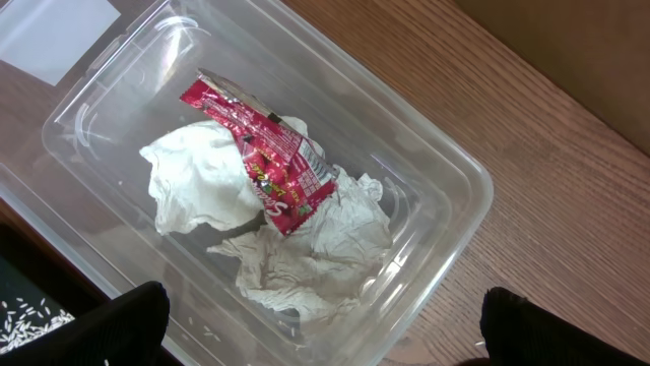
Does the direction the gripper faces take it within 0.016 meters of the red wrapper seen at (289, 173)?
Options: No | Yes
No

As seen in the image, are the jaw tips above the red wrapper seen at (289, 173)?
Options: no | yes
no

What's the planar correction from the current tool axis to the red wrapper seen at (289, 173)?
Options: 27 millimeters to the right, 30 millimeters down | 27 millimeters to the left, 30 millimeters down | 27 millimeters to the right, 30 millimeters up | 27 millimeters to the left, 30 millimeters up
27 millimeters to the left, 30 millimeters down

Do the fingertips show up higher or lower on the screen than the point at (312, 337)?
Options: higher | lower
higher

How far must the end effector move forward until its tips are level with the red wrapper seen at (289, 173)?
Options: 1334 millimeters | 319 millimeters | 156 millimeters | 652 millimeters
156 millimeters

